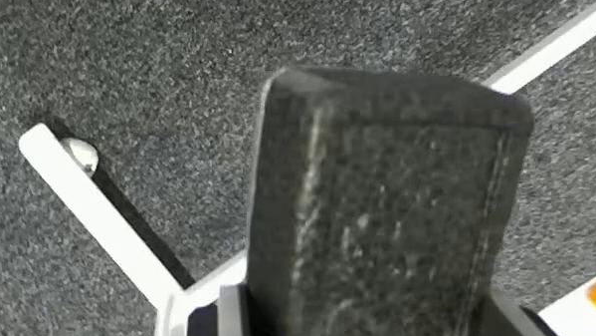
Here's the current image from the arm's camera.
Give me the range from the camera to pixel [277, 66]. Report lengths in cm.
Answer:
120.1 cm.
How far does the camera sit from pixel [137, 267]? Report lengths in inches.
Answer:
Depth: 46.8 in.
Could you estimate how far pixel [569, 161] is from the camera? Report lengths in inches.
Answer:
Pixel [569, 161] sits about 50.8 in away.
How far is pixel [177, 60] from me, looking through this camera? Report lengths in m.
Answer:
Roughly 1.181 m.
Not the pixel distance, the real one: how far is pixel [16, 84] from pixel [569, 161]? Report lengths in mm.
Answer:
The distance is about 939 mm.
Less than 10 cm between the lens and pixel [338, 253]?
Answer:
No.
